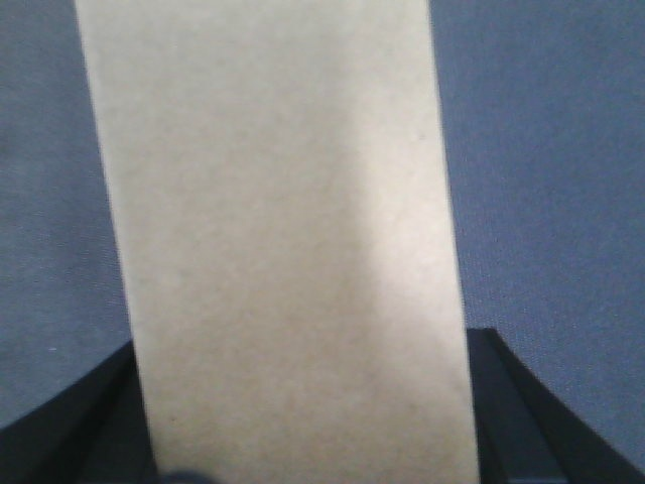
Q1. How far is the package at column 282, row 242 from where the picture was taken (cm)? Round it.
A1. From the viewpoint of this photo, the package at column 282, row 242 is 7 centimetres away.

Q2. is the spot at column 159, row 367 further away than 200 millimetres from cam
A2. No.

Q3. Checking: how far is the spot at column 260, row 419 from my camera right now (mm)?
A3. From where the picture was taken, the spot at column 260, row 419 is about 76 millimetres away.

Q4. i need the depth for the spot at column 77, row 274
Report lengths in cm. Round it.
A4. The z-distance from the camera to the spot at column 77, row 274 is 29 centimetres.

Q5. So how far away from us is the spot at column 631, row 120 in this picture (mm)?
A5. The range from the camera to the spot at column 631, row 120 is 295 millimetres.

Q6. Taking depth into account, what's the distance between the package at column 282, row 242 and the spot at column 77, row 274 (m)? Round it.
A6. The estimated distance from the spot at column 77, row 274 to the package at column 282, row 242 is 0.26 metres.

